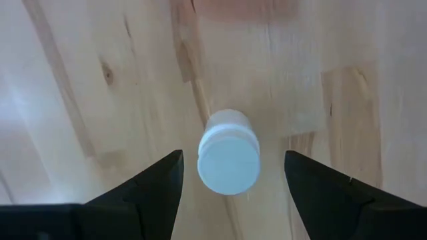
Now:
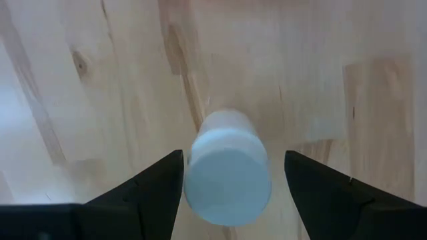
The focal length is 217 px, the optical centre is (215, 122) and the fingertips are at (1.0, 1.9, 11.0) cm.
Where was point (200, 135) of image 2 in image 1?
[206, 131]
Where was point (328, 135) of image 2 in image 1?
[311, 127]
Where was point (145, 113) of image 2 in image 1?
[161, 114]
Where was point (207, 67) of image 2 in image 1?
[211, 74]
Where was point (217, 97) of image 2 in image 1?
[220, 98]
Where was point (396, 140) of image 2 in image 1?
[366, 133]
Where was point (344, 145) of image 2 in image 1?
[324, 137]
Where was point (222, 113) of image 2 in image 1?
[224, 112]
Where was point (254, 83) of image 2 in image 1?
[249, 86]
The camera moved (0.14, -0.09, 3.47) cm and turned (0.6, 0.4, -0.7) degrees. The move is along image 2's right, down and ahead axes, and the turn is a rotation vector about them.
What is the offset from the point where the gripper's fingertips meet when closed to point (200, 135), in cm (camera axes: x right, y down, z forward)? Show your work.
Match in image 1: (206, 131)
Lens distortion: small
With the camera's turn undone = (206, 131) rotated by (-0.6, -0.4, 0.7) degrees = (204, 133)
Disparity in x = 204 − 200 = 4 px, too small to triangulate
Depth by eye ≈ 11.1 cm
Right of the camera = (x − centre x) × depth ÷ focal length = (200 − 215) × 11.1 ÷ 217 = -0.8 cm
Down from the camera = (y − centre y) × depth ÷ focal length = (135 − 122) × 11.1 ÷ 217 = 0.7 cm
From the fingertips = (right, down, depth) − fingertips = (-0.8, 0.7, 11.1) − (1.0, 1.9, 11.0) = (-1.8, -1.2, 0.1) cm
Between the fingers? maybe
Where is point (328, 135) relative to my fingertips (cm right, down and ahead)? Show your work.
Match in image 1: (311, 127)
Lens distortion: small
With the camera's turn undone = (311, 127) rotated by (-0.6, -0.4, 0.7) degrees = (309, 130)
Disparity in x = 309 − 328 = -19 px
Pixels from centre = 309 − 215 = 94 px
Depth = (focal length × move right − pixels from centre × move ahead) ÷ disparity = (217 × 0.14 − 94 × 3.47) ÷ (-19) = (30.38 − 326.18) ÷ (-19) = -295.8 ÷ (-19) = 15.6 cm
Right of the camera = (x − centre x) × depth ÷ focal length = (328 − 215) × 15.6 ÷ 217 = 8.1 cm
Down from the camera = (y − centre y) × depth ÷ focal length = (135 − 122) × 15.6 ÷ 217 = 0.9 cm
From the fingertips = (right, down, depth) − fingertips = (8.1, 0.9, 15.6) − (1.0, 1.9, 11.0) = (7.1, -1.0, 4.6) cm
Between the fingers? no
